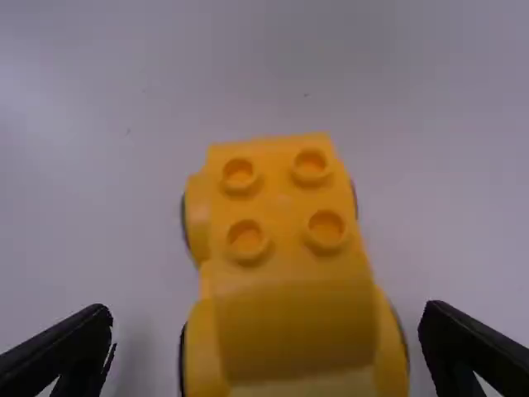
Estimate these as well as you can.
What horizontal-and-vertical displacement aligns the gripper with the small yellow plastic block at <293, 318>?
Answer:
right: 0.2 inches and up: 0.6 inches
